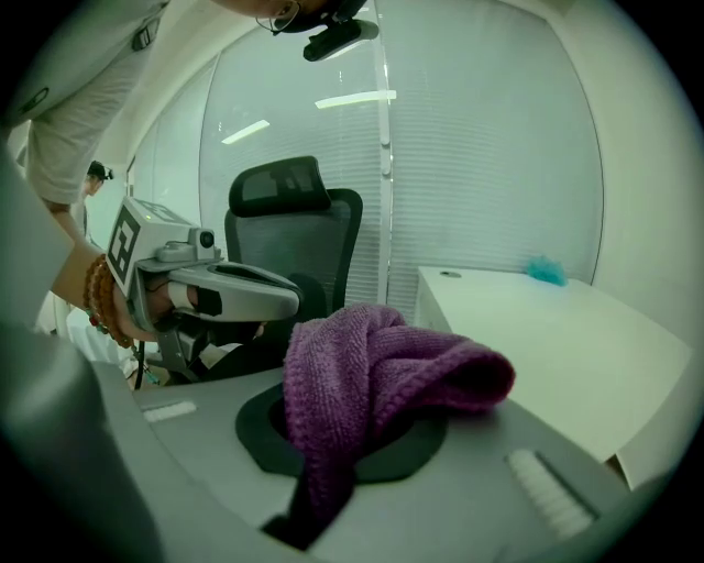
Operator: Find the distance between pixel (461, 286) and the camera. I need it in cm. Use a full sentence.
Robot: In camera coordinates, pixel (461, 286) has a depth of 35.8 centimeters.
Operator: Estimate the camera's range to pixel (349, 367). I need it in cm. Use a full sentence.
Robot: From where the picture was taken, pixel (349, 367) is about 5.9 centimeters away.
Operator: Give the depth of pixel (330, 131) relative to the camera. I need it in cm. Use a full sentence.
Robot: Along the camera's viewing axis, pixel (330, 131) is 48.5 centimeters out.
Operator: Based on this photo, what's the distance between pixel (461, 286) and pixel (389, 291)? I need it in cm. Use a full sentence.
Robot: The actual distance between pixel (461, 286) and pixel (389, 291) is close to 29.1 centimeters.
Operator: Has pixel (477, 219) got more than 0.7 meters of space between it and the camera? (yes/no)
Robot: No
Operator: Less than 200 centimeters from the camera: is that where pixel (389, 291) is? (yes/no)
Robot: Yes
